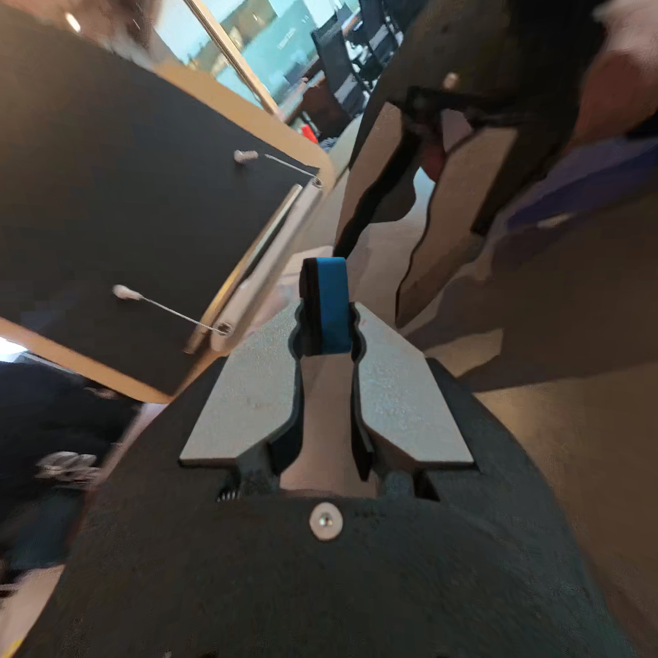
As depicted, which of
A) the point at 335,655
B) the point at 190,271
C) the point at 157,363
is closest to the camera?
the point at 335,655

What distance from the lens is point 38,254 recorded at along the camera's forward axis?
224 mm

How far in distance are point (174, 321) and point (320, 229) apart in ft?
1.016

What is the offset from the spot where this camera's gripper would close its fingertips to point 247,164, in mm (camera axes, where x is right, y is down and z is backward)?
(-89, -166, -151)

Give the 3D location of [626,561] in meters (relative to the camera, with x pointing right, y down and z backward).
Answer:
(0.109, 0.085, -0.101)

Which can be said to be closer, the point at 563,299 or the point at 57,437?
the point at 563,299

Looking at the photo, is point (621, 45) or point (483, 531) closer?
point (483, 531)

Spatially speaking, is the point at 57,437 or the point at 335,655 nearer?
the point at 335,655

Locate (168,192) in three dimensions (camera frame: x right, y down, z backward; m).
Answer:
(-0.156, -0.132, -0.268)

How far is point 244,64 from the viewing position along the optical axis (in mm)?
4682

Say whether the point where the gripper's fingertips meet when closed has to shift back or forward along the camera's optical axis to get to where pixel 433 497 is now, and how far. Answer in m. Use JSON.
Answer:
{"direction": "back", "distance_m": 0.094}

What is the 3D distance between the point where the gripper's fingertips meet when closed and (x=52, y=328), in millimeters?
222

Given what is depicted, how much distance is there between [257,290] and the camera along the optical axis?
251 millimetres

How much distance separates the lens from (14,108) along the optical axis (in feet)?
0.845

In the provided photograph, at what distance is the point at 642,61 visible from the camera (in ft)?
0.387

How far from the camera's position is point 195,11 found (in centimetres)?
431.0

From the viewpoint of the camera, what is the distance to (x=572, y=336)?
15.1cm

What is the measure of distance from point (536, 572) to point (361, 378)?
0.053 m

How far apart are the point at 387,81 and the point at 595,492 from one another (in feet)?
0.718

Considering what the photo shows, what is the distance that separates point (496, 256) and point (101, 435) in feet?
5.109

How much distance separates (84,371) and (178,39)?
7313 mm

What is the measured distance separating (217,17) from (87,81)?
6812mm

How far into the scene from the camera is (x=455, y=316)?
0.675 feet

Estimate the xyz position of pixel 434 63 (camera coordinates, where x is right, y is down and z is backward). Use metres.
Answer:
(0.049, -0.123, -0.128)

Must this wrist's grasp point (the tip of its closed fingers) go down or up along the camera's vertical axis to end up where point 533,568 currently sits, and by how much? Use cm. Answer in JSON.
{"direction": "down", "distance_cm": 5.5}

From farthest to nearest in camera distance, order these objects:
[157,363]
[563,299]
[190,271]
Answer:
[190,271] → [157,363] → [563,299]

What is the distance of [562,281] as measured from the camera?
0.171 metres
